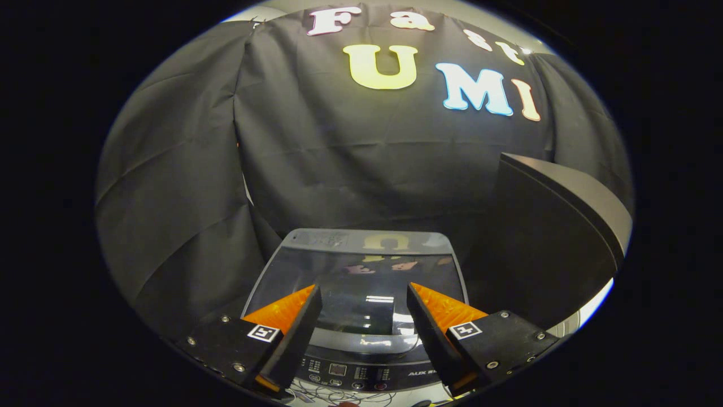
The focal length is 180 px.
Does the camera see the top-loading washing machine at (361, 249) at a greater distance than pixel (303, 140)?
Nope

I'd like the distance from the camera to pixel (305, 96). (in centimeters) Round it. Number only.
56

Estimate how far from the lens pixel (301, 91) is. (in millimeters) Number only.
545

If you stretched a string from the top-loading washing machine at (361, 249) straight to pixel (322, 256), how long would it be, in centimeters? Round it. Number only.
8

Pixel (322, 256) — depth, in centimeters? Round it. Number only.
36

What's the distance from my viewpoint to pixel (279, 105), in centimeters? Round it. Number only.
55

